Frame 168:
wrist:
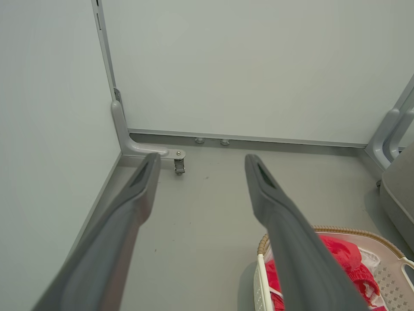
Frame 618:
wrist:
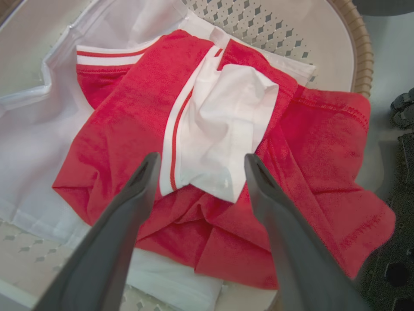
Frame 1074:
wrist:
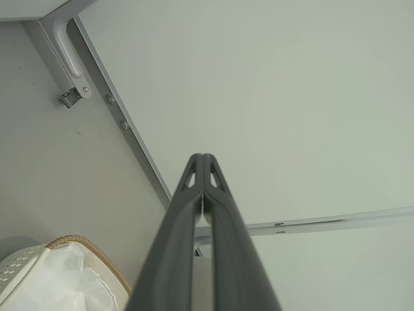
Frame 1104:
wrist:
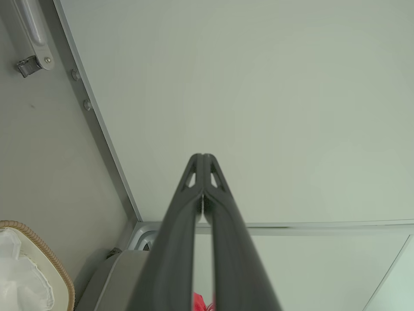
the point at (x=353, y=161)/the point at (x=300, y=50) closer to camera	the point at (x=300, y=50)
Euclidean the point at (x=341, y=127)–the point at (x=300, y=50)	0.25 m
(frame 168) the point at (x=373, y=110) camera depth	0.69 m
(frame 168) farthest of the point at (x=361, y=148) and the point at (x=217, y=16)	the point at (x=361, y=148)
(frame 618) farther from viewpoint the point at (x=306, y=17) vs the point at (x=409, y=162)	the point at (x=409, y=162)
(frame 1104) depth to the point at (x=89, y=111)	0.68 m
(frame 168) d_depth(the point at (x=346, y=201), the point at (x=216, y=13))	0.16 m
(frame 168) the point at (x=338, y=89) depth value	0.65 m
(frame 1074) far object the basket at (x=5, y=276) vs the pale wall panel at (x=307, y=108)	the pale wall panel
